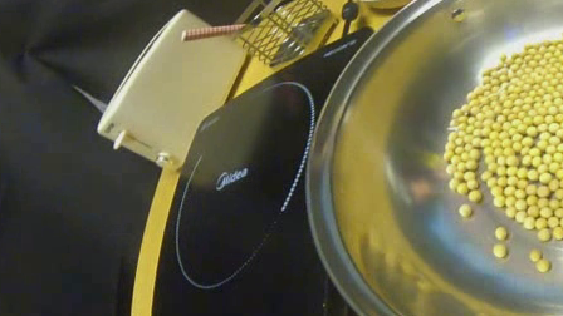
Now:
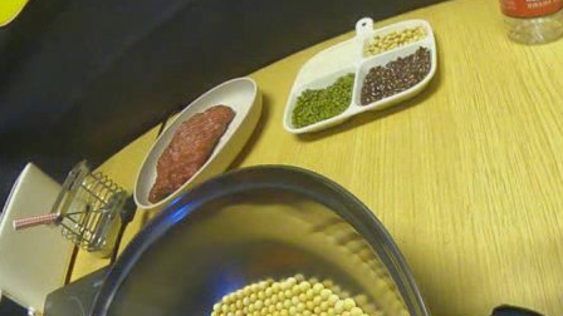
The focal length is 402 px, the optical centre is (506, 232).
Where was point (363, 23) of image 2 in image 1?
out of view
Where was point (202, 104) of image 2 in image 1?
out of view
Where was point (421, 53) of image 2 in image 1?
out of view
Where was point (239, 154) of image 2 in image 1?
out of view
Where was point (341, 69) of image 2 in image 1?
out of view
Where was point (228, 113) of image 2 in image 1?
out of view
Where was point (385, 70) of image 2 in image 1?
out of view
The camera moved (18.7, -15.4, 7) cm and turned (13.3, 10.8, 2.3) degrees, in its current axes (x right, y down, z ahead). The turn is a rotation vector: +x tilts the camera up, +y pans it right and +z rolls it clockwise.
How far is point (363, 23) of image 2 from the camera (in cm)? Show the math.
Match in image 1: out of view, so can't triangulate
Depth ≈ 40.5 cm
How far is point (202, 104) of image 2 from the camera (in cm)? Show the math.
Match in image 1: out of view, so can't triangulate
Depth ≈ 40.4 cm
